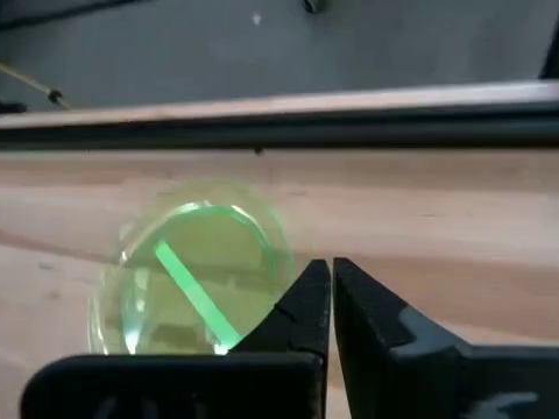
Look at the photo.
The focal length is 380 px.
[INFO] camera-nearest of the spot at pixel <287, 296> and the spot at pixel <78, 255>: spot at pixel <287, 296>
[INFO] straight-line distance the spot at pixel <23, 61> to the spot at pixel <502, 162> (metres): 2.870
[INFO] the spot at pixel <533, 174> depth estimate (metres): 0.195
[INFO] the spot at pixel <547, 119> vs the spot at pixel <87, 300> nearer: spot at pixel <547, 119>
[INFO] depth offset the spot at pixel <23, 61> relative to the spot at pixel <502, 162> (metres): 2.152
[INFO] the spot at pixel <547, 119> distance from the spot at pixel <533, 174> (metres): 0.029
